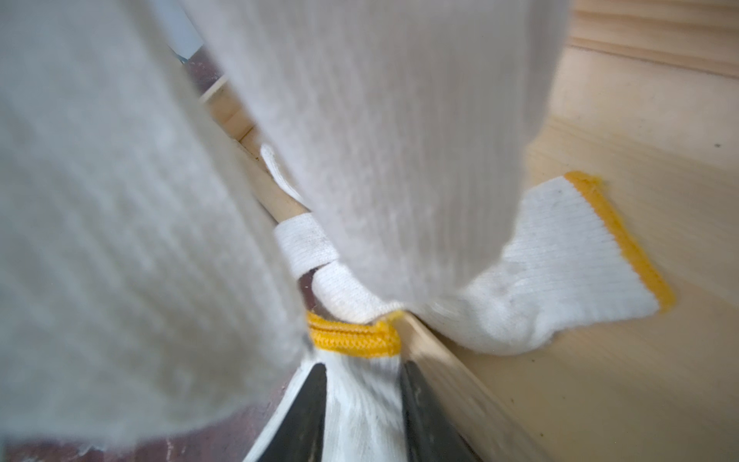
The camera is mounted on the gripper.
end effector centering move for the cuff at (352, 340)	0.5cm to the left; 0.4cm up
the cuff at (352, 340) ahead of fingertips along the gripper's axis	1.1cm
